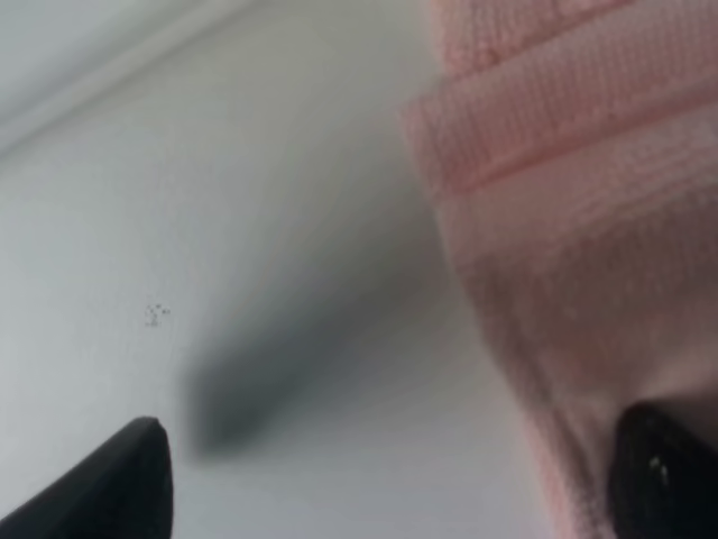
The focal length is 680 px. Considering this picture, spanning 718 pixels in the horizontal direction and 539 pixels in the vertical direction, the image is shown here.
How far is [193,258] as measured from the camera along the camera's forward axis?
4.79 inches

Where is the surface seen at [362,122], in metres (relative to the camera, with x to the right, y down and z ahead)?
(0.001, -0.023, 0.112)

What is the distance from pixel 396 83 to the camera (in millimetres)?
109

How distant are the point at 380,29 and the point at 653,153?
4.6cm

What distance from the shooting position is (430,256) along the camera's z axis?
0.381 feet

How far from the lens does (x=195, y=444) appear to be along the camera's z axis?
0.13 meters

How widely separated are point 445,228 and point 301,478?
5.7cm

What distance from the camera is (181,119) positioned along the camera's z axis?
11.5 cm

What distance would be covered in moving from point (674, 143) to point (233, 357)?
0.08 m

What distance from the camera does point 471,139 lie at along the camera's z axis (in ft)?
0.36

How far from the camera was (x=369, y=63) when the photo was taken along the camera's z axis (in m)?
0.11

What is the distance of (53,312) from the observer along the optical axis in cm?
12.9

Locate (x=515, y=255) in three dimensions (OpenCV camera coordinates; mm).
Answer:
(25, -2, 109)

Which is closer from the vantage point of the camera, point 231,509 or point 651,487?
point 651,487

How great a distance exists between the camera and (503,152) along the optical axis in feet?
0.36

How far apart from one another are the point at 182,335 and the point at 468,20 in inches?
2.90

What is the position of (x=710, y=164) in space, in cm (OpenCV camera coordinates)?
(5.2, -1.5, 10.2)

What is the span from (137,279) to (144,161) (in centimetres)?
2.2

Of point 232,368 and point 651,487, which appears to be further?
point 232,368

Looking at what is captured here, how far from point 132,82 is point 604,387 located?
91mm
